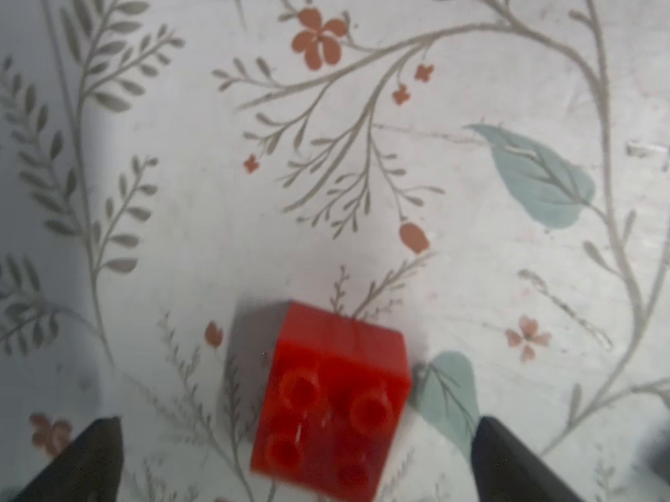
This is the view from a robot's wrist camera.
Is the separation between the red brick and the tool tip below 2.5 cm?
Yes
